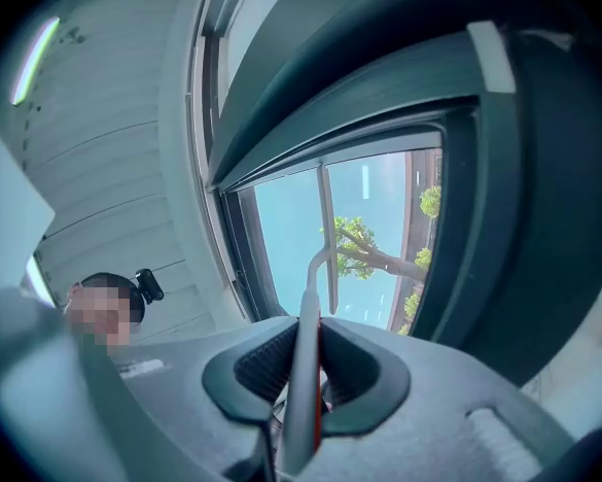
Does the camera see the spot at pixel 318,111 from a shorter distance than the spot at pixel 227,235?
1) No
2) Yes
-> 2
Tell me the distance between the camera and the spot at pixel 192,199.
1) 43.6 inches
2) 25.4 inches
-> 1
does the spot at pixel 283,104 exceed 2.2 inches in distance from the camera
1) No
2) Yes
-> 2
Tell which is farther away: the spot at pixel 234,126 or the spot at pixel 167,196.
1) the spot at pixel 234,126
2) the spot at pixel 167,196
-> 2
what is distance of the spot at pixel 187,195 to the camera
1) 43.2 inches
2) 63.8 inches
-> 1
